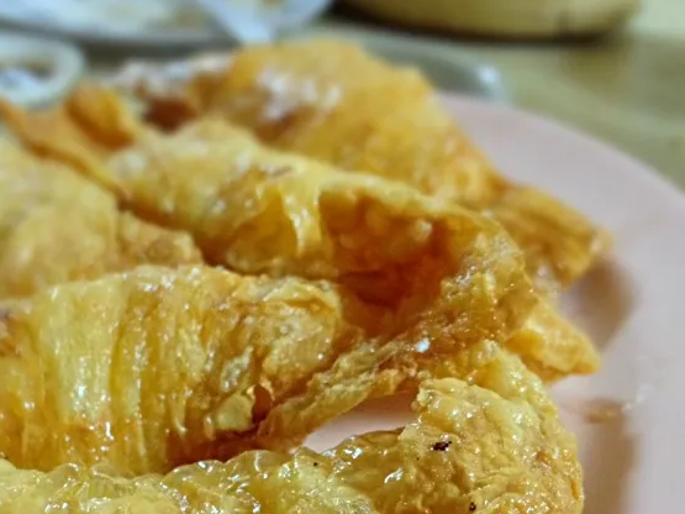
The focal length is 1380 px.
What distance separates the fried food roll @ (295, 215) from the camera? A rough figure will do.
about 24cm
